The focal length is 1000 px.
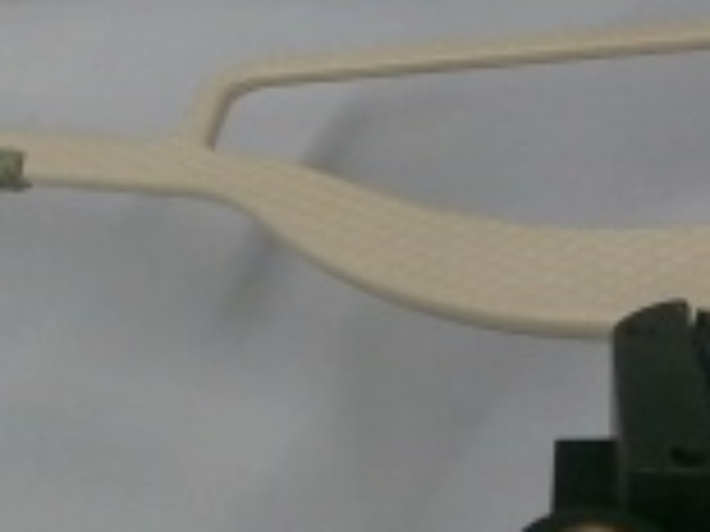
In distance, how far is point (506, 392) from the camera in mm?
172

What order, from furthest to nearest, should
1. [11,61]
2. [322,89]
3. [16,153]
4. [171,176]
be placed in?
1. [11,61]
2. [322,89]
3. [16,153]
4. [171,176]

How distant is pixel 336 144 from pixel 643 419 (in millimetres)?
132

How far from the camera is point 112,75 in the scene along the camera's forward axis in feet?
0.733

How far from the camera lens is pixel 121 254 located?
8.13 inches

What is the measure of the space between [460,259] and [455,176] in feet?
0.241

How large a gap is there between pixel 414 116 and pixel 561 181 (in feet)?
0.107

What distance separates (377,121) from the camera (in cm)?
20.1

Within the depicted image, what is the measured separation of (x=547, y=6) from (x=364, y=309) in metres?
0.071

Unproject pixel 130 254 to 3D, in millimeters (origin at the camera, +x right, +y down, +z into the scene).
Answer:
(-41, -2, 206)

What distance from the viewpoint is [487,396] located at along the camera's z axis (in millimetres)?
173

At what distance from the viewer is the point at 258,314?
7.58 inches

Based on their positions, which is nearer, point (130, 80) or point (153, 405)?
point (153, 405)

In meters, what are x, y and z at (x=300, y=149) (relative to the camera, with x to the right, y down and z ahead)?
(-0.009, -0.022, 0.203)

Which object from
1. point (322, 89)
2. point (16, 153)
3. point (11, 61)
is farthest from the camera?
point (11, 61)

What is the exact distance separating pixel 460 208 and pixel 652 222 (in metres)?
0.036

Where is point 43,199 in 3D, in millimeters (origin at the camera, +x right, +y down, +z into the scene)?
(-59, -13, 217)

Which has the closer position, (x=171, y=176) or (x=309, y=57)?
(x=171, y=176)

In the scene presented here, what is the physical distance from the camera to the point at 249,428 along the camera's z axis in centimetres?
18.4

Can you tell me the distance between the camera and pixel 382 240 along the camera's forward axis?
0.127m

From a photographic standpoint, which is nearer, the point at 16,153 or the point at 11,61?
the point at 16,153

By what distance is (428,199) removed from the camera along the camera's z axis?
7.50 inches

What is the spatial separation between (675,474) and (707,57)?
0.446 feet
